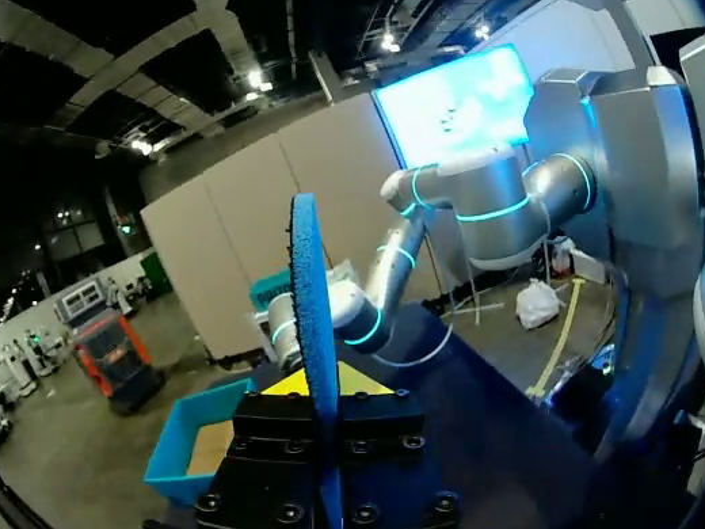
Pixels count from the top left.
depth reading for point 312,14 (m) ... 3.757
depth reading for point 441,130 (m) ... 1.697
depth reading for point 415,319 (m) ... 1.062
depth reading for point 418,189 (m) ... 0.581
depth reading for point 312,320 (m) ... 0.074
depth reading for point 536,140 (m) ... 0.468
